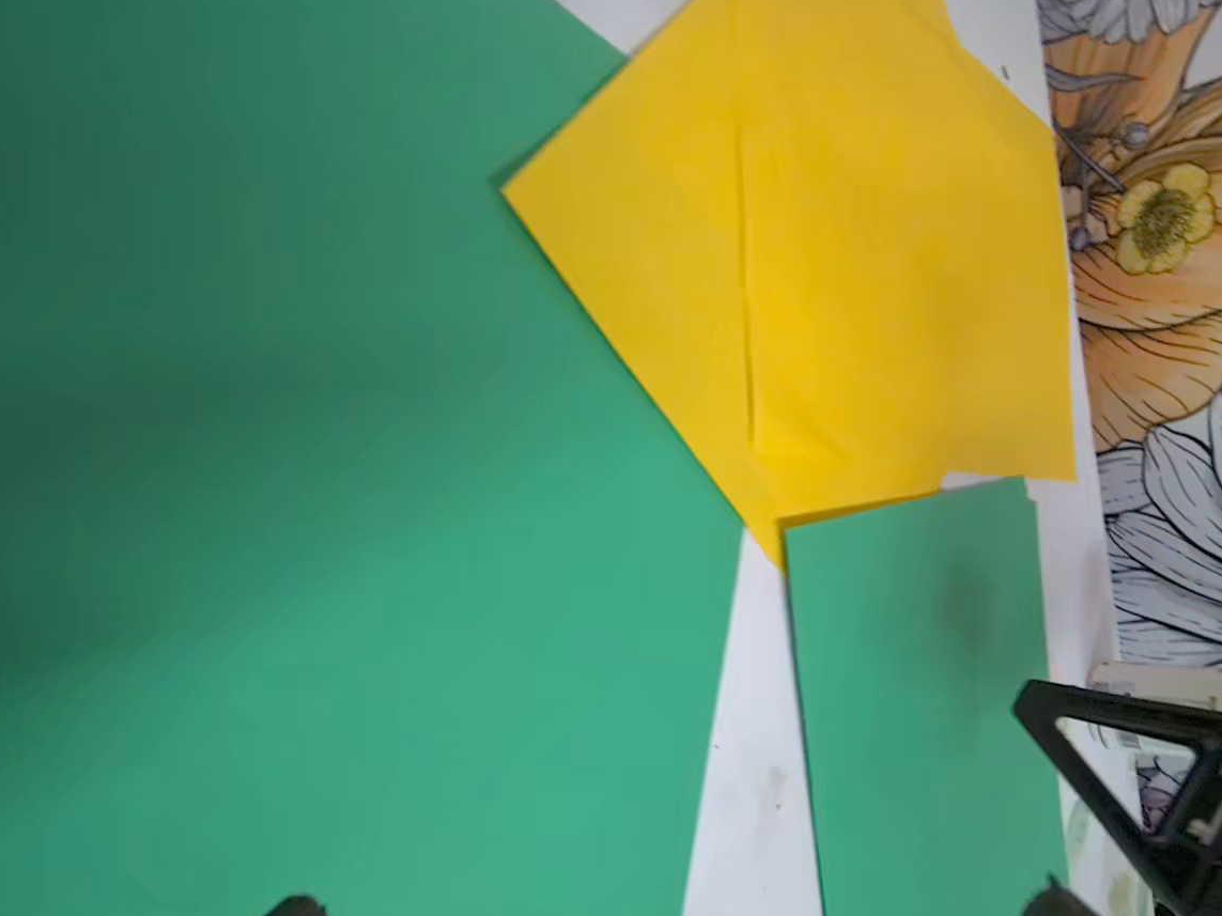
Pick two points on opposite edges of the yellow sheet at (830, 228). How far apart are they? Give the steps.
Physical span ≈ 25.4 cm
Edges: (679, 15), (1005, 475)
Span in the image = √((1005 - 679)² + (475 - 15)²) = 564 px
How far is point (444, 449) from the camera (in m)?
0.176
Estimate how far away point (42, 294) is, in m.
0.127
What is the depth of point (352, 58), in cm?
16.6
